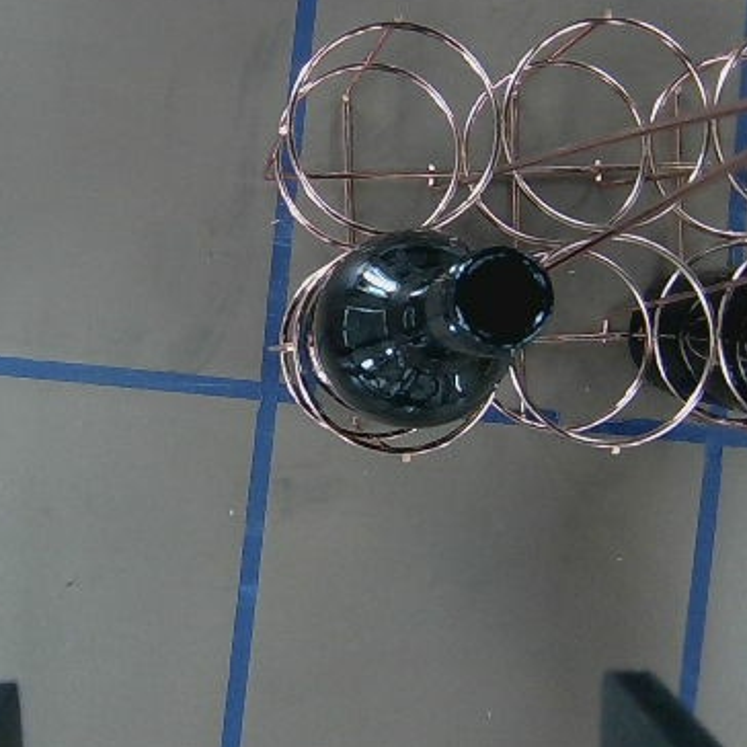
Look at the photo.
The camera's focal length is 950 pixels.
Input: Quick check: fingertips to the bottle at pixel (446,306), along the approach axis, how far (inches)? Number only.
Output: 3.5
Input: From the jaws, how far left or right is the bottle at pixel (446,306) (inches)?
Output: right 1.6
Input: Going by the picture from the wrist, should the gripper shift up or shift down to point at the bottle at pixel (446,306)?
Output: up
